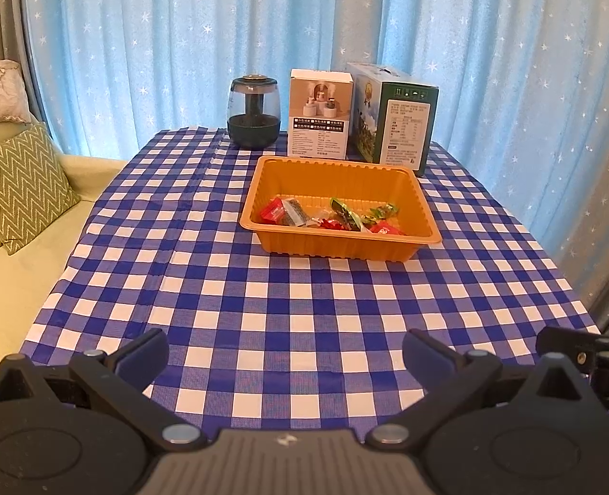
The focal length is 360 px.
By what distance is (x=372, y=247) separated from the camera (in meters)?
0.493

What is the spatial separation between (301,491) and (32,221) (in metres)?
1.352

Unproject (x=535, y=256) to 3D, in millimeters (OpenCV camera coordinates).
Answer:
(422, 17, 553)

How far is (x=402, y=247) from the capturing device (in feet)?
1.606

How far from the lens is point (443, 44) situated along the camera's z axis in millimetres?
807

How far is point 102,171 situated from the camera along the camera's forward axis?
3.825ft

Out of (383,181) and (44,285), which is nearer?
(383,181)

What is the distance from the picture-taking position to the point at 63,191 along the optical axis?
44.22 inches

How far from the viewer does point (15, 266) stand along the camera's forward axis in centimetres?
87.7

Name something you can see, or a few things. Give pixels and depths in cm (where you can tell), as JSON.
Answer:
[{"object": "white carton", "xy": [321, 115], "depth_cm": 74.3}, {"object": "orange tray", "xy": [340, 172], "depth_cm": 62.0}, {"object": "green carton", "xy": [392, 119], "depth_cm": 67.2}, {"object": "dark glass jar", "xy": [253, 112]}, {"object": "blue-and-white checked tablecloth", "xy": [287, 306], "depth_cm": 43.9}]

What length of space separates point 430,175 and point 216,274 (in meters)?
0.538

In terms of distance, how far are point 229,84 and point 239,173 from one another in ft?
1.610

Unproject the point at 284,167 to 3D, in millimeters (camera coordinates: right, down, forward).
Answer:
(-35, -141, 617)

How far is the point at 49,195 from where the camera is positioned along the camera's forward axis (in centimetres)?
105.9

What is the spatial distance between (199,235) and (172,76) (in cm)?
80.5

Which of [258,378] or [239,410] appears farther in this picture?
[258,378]

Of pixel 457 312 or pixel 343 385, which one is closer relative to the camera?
pixel 343 385

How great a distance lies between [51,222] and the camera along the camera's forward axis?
1.071m
